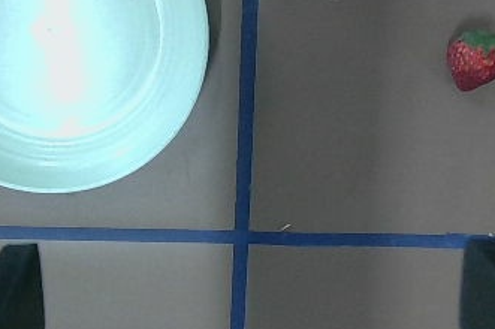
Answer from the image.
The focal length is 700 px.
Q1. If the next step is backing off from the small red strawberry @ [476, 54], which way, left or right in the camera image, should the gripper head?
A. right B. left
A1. B

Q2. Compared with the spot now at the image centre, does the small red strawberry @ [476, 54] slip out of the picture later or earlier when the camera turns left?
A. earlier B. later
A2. A

